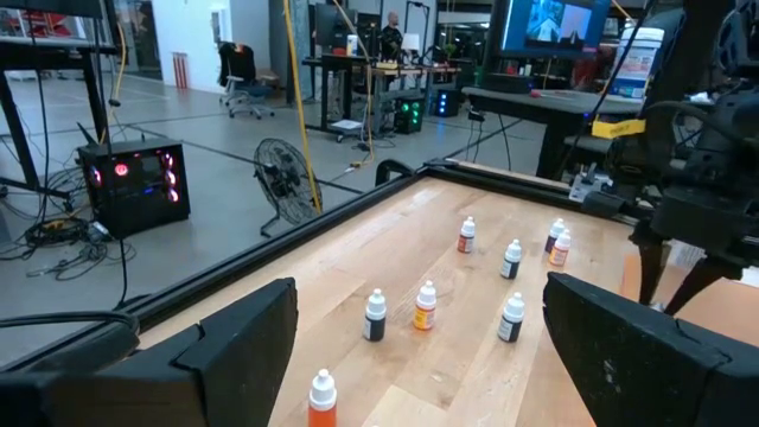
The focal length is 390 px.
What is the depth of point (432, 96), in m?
4.459
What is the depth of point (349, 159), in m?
3.383
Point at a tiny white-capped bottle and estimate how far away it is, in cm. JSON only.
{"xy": [512, 318], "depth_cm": 35.4}
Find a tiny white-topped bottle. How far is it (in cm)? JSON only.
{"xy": [512, 256], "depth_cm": 45.8}
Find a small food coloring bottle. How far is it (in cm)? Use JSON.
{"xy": [425, 298], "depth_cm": 36.0}
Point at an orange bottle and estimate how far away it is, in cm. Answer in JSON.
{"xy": [323, 396], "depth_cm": 25.2}
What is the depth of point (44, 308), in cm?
146.6
